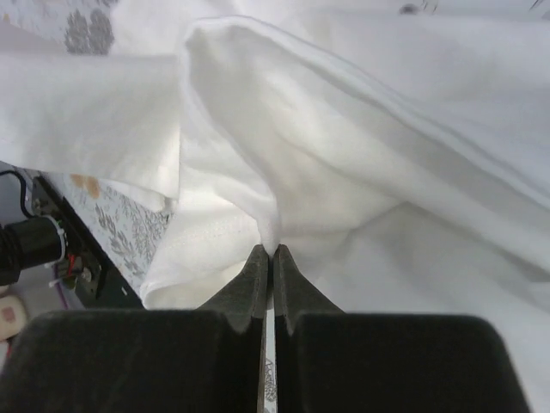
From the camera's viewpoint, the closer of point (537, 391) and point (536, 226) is point (536, 226).
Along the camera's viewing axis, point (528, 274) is 15.5 centimetres out.
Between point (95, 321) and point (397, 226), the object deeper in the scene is point (397, 226).
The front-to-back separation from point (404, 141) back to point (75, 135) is 3.1 centimetres.
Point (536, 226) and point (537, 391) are 8.9 centimetres apart.
